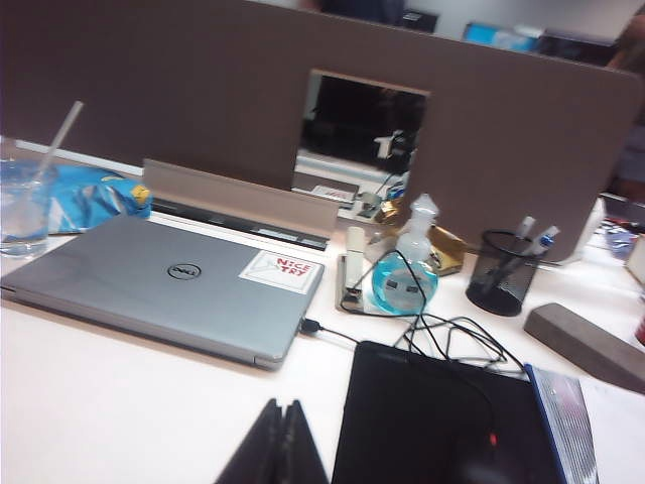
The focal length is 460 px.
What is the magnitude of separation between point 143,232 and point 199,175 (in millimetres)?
215

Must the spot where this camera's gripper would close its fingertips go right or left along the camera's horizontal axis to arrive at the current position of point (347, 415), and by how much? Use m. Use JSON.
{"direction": "right", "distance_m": 0.027}

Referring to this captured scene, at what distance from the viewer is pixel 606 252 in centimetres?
99.6

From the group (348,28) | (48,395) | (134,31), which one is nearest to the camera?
(48,395)

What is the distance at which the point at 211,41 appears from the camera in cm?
77.1

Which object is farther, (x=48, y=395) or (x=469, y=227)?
(x=469, y=227)

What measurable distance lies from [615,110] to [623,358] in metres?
0.389

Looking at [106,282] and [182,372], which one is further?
[106,282]

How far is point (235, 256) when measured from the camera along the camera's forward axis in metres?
0.638

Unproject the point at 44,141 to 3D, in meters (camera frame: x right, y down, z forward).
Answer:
(-0.562, -0.196, 0.913)

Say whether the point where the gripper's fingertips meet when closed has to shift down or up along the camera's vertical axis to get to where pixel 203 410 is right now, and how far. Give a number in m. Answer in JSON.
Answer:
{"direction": "down", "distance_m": 0.114}

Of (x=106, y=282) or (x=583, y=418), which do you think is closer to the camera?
(x=583, y=418)

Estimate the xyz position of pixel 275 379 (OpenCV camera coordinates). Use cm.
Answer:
(-5.3, 14.0, 46.3)

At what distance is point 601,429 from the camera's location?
44.7 cm

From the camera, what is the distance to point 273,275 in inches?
23.89

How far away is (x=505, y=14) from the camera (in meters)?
3.527

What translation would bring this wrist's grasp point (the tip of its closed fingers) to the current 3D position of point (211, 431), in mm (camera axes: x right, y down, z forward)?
(-91, 125, 296)

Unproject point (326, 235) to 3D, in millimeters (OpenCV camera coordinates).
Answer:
(-4, -9, 815)

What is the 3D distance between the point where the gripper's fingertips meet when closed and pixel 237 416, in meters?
0.345

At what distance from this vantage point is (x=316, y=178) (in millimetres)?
835

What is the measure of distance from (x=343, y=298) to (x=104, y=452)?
32.3cm

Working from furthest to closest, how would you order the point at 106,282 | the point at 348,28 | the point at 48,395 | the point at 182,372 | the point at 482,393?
the point at 348,28 → the point at 106,282 → the point at 482,393 → the point at 182,372 → the point at 48,395

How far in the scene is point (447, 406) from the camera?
466 mm

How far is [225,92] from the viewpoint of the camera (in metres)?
0.802

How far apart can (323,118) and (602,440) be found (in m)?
0.597

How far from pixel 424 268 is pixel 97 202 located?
0.494 m

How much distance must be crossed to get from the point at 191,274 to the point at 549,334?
0.471m
